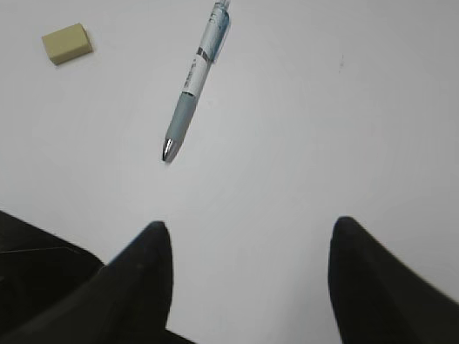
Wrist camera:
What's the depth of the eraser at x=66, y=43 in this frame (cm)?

33.1 centimetres

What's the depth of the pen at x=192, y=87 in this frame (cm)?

32.4 centimetres

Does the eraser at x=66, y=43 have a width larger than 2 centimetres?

yes

